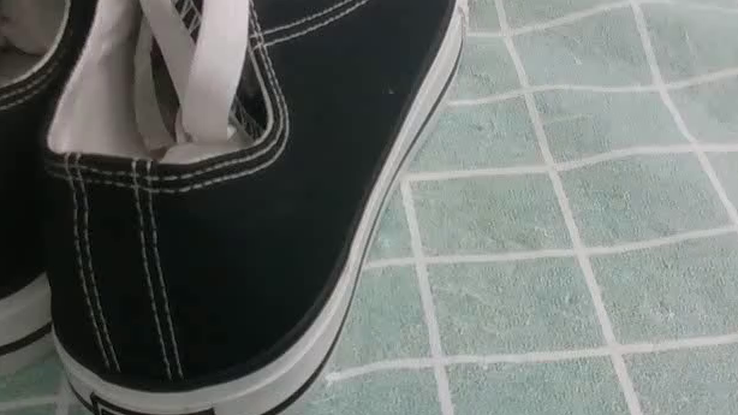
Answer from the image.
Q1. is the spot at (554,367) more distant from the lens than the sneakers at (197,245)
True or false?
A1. True.

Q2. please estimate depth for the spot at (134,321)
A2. 23.2 cm.

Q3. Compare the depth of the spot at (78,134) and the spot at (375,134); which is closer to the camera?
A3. The spot at (78,134).

